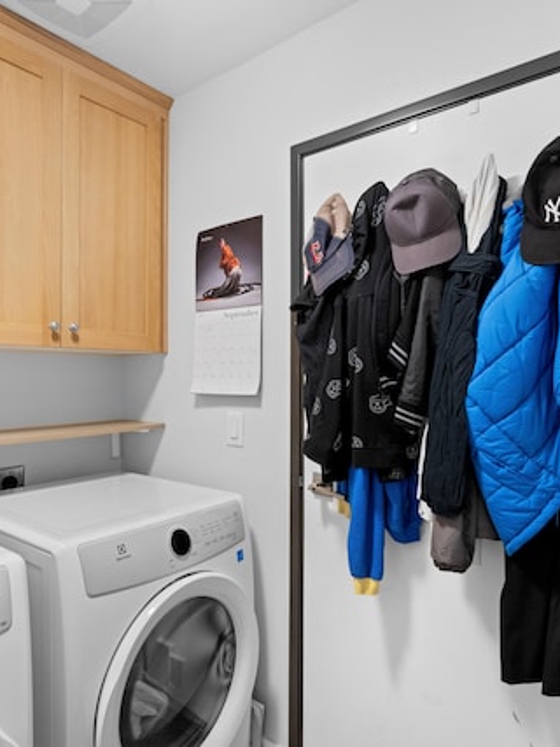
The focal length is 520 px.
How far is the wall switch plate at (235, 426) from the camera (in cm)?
181.7
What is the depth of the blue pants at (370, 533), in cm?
137.8
